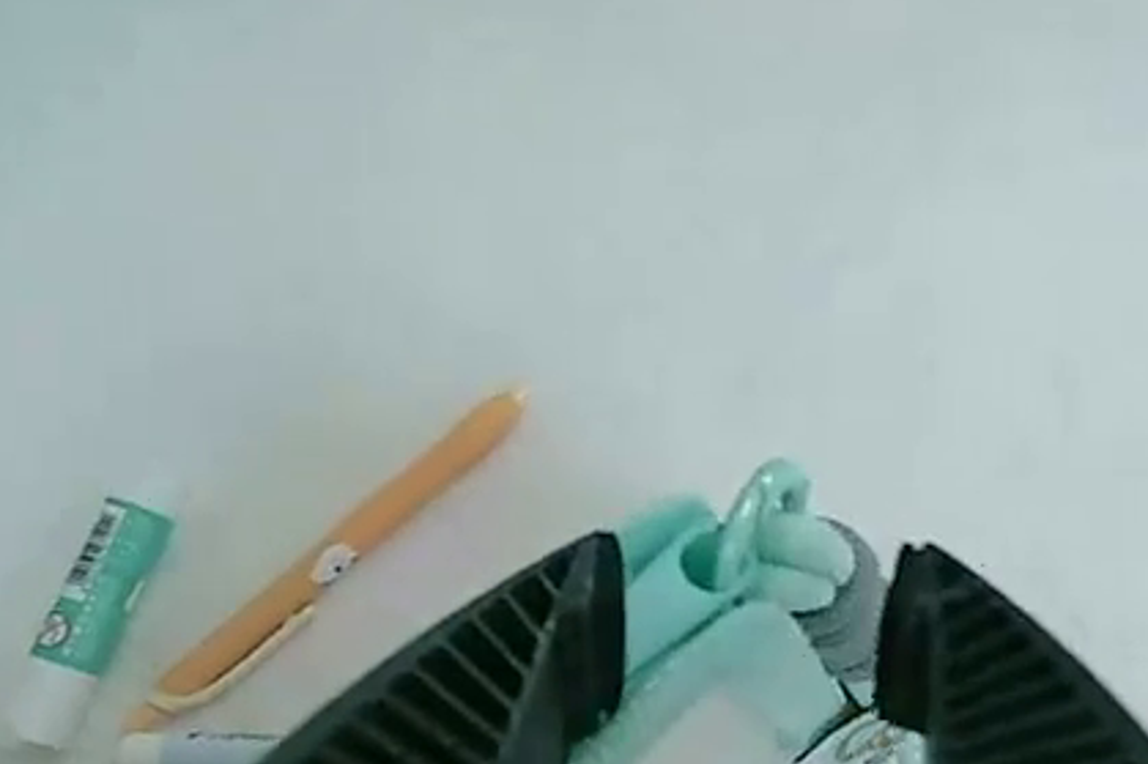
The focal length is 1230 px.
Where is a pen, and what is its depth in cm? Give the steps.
Location: (256, 631)
Opposite edges: (140, 730), (524, 396)
Apparent span = sqrt((524 - 140)^2 + (730 - 396)^2) = 509 px
Physical span: about 14.0 cm
Depth = focal length * physical span / apparent span = 1230 * 14.0 / 509 = 33.8 cm
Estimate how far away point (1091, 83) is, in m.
0.391
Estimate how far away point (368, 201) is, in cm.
40.2
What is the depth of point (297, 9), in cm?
43.6
